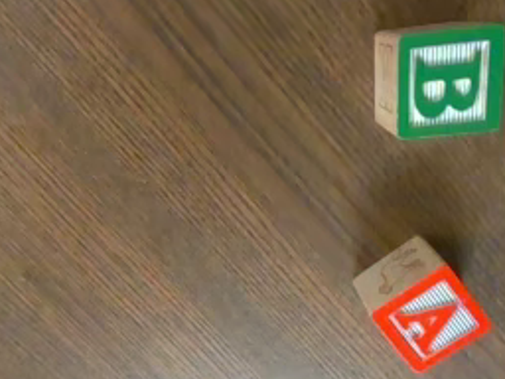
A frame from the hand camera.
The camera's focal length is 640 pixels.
Jaw opening for the green cube at [440, 62], in cm?

3.6 centimeters

How far from the camera would you say the green cube at [440, 62] is, in cm?

18.3 centimeters

